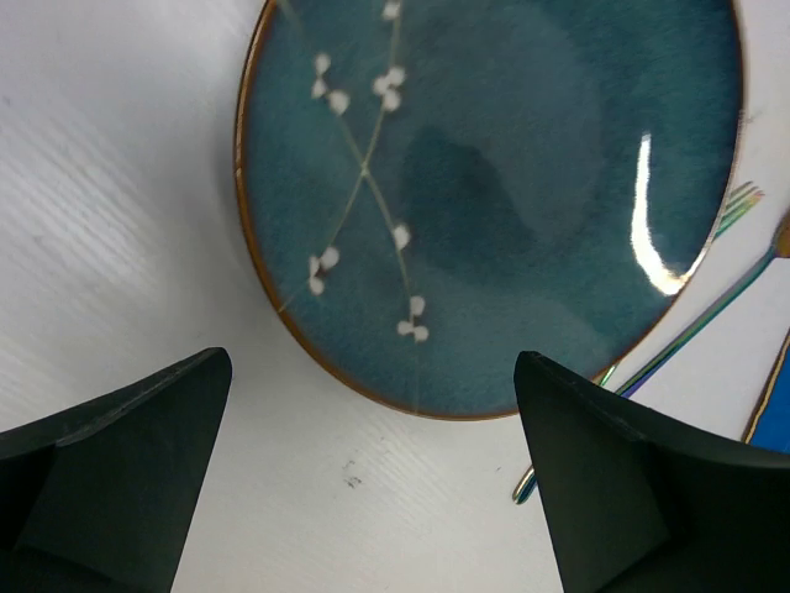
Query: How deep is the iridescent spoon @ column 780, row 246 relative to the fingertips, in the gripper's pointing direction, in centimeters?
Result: 12.0 centimeters
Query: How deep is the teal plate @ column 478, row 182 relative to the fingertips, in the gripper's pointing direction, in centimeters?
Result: 8.6 centimeters
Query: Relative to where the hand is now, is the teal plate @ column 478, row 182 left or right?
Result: Right
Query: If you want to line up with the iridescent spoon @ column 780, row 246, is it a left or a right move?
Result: Right
